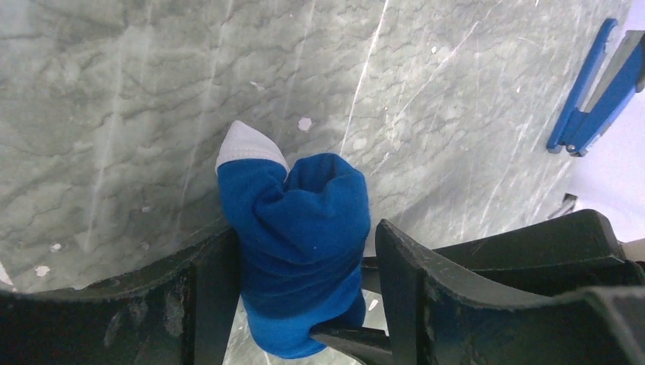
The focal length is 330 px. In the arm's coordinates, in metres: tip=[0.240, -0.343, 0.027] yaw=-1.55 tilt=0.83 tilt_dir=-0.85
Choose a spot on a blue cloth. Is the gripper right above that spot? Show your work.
Blue cloth: at (297, 214)
Where the gripper would land: (308, 223)
Offset right in the picture: about -0.023 m
Offset up in the picture: about 0.021 m
Picture right, in the arm's axes = (cos(yaw), sin(yaw)) = (cos(-1.55), sin(-1.55)) = (0.021, -1.000)
Picture up, in the arm's axes = (-sin(yaw), cos(yaw)) = (1.000, 0.021)
Move = offset right * picture right + offset up * picture up = -0.023 * (0.021, -1.000) + 0.021 * (1.000, 0.021) = (0.021, 0.023) m
Goal = tip + move = (0.240, -0.343) + (0.021, 0.023) = (0.261, -0.320) m
Length of the move = sqrt(0.021^2 + 0.023^2) = 0.031 m
Lined up (within 0.02 m)? 0.031 >= 0.02, so no
